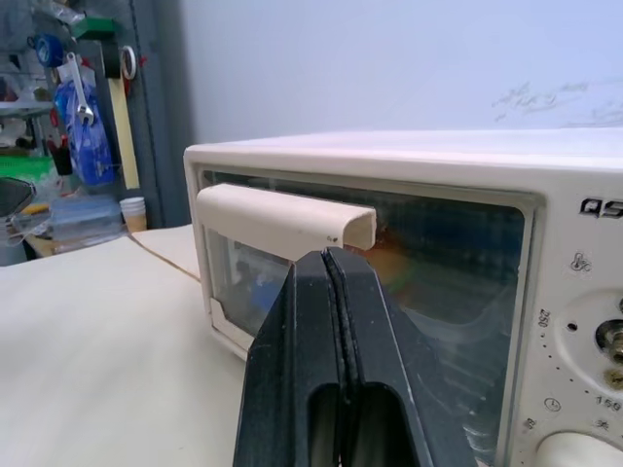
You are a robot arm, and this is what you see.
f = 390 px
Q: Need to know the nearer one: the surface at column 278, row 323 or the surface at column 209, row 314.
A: the surface at column 278, row 323
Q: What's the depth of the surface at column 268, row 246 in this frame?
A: 0.207 metres
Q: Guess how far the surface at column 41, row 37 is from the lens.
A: 1.249 metres
